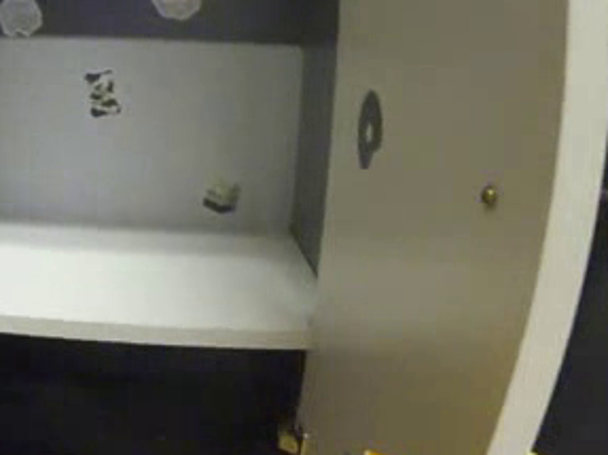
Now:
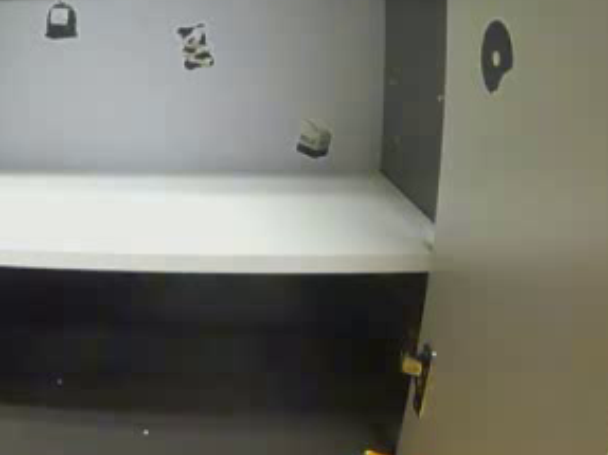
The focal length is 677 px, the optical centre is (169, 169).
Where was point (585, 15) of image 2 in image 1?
[450, 86]
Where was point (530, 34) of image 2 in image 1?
[401, 101]
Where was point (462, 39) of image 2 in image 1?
[347, 99]
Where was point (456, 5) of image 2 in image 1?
[346, 60]
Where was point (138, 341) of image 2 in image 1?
[36, 391]
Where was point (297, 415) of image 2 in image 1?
out of view
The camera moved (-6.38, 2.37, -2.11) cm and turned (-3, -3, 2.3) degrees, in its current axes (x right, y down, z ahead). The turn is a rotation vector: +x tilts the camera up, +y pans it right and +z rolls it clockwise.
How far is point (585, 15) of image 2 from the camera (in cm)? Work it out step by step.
In image 1: (450, 86)
Lens distortion: too large to triangulate
Depth by eye ≈ 23.8 cm
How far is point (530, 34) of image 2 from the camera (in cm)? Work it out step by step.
In image 1: (401, 101)
Lens distortion: too large to triangulate
Depth by eye ≈ 29.5 cm
